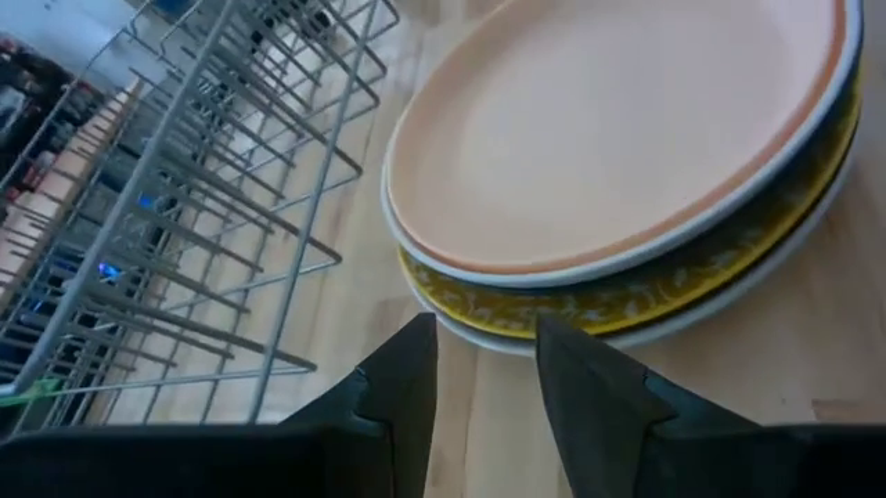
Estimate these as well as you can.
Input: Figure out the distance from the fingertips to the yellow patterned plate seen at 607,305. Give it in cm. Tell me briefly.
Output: I'd put it at 7.3 centimeters.
